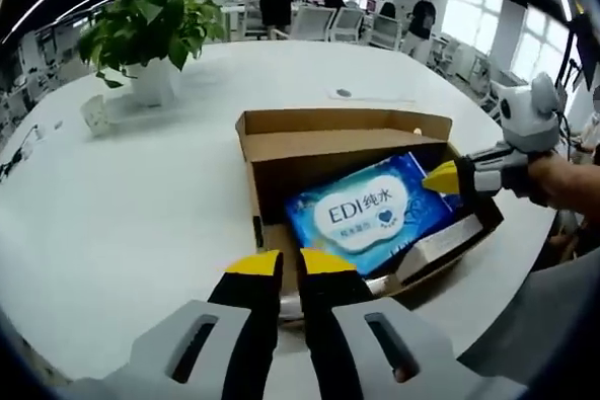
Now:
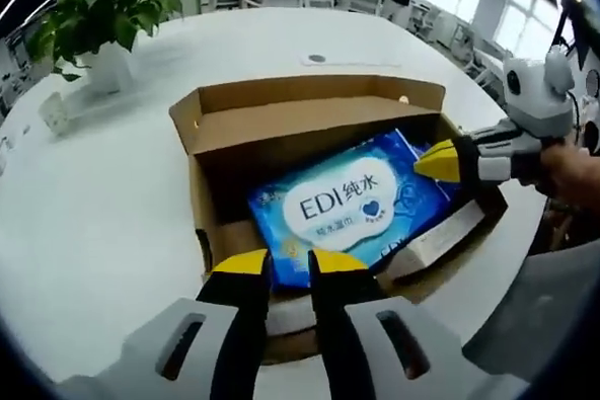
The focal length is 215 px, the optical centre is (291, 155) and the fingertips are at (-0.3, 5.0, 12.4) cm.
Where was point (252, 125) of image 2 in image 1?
[293, 145]
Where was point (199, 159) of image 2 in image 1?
[254, 167]
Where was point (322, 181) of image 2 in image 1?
[347, 193]
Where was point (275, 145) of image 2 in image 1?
[310, 162]
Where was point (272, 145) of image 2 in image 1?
[308, 162]
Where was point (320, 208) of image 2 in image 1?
[345, 214]
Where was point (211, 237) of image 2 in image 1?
[263, 233]
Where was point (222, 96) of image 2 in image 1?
[264, 121]
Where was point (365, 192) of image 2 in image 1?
[381, 203]
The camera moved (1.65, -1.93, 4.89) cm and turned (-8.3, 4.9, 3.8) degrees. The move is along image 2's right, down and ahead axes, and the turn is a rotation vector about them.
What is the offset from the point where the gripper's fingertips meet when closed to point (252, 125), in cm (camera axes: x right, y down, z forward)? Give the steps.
Same point in image 1: (293, 145)
Lens distortion: small
Corrected for the turn = (293, 145) rotated by (8.3, -4.9, -3.8) degrees = (273, 114)
Disparity in x = 273 − 252 = 21 px
Pixels from centre = 273 − 291 = -18 px
Depth = (focal length × move right − pixels from centre × move ahead) / disparity = (215 × 1.65 − (-18) × 4.89) / 21 = (354.75 − (-88.02)) / 21 = 442.77 / 21 = 21.1 cm
Right of the camera ≈ -3.9 cm
Down from the camera ≈ -3.1 cm
Offset = (right, down, depth) − fingertips = (-3.9, -3.1, 21.1) − (-0.3, 5.0, 12.4) = (-3.6, -8.1, 8.7) cm
Between the fingers? no
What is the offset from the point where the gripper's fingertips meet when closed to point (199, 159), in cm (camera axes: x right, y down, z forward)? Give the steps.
Same point in image 1: (254, 167)
Lens distortion: too large to triangulate
Depth by eye ≈ 15.6 cm
Right of the camera ≈ -7.2 cm
Down from the camera ≈ 0.3 cm
Offset = (right, down, depth) − fingertips = (-7.2, 0.3, 15.6) − (-0.3, 5.0, 12.4) = (-6.9, -4.7, 3.2) cm
Between the fingers? no
